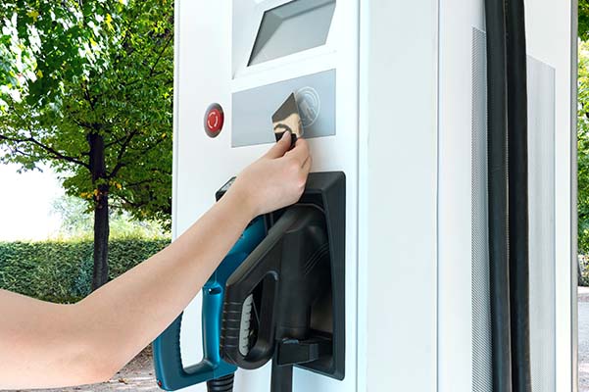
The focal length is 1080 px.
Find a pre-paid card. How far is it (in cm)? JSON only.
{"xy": [288, 120], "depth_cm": 140.8}
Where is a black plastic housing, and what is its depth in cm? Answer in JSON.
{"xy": [294, 285], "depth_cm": 134.2}
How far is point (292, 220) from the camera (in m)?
1.353
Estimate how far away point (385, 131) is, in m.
1.340
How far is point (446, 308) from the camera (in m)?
1.391
